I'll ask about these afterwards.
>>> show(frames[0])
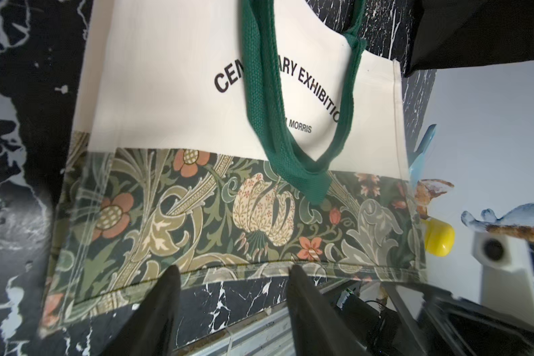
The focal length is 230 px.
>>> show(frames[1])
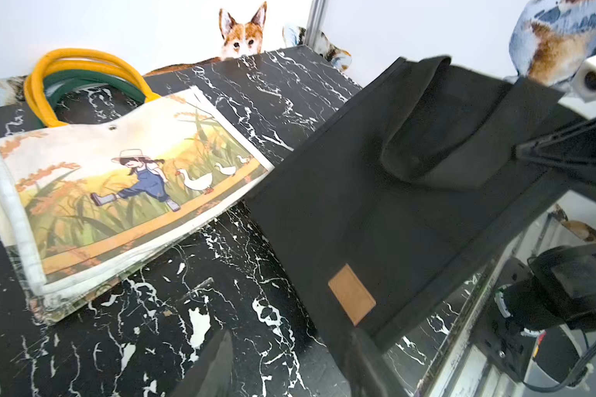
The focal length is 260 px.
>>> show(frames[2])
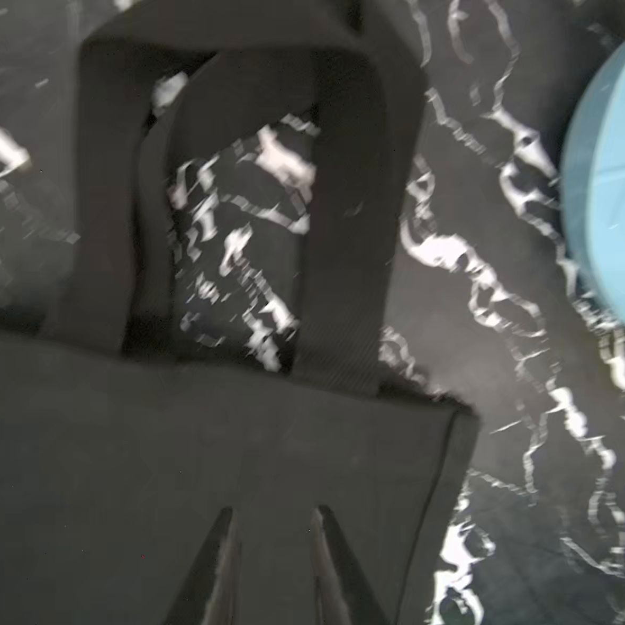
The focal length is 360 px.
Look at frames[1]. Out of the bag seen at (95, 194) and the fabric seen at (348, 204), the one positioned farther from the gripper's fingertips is the bag.
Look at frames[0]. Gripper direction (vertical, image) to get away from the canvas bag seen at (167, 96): down.
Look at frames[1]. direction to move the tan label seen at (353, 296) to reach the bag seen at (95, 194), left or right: left
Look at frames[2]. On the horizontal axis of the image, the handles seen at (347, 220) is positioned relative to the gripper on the right.
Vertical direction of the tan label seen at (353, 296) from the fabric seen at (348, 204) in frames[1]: down
